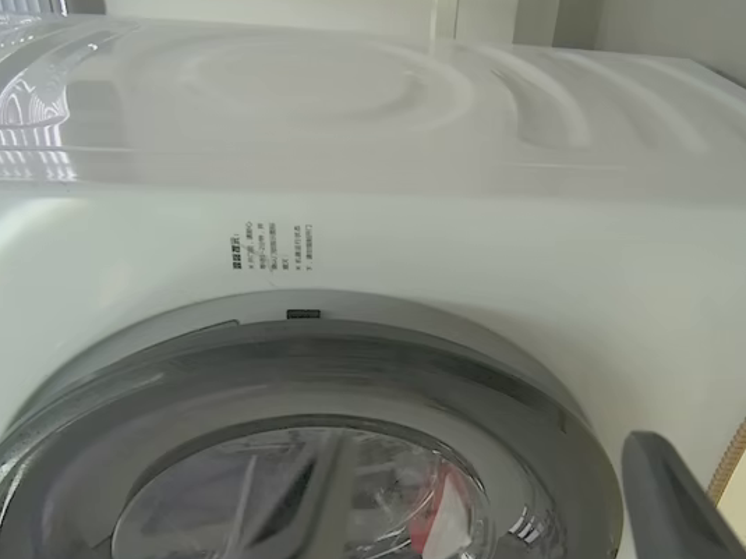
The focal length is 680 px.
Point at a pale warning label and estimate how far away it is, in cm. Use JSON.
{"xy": [272, 246], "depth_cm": 37.9}
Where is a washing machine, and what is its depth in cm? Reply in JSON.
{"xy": [60, 259], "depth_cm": 36.3}
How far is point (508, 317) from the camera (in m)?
0.429
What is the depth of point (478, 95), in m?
0.538
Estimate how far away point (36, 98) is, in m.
0.437
